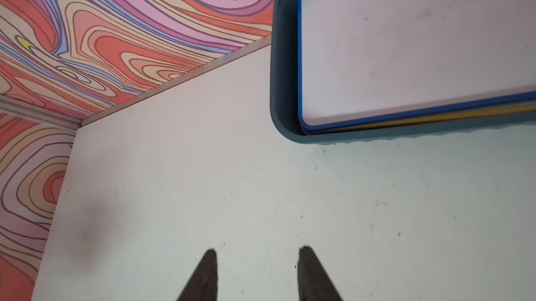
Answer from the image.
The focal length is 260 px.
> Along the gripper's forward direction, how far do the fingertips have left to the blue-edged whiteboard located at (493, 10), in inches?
7.9 in
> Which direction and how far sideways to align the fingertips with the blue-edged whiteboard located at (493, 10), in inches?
8.7 in to the right
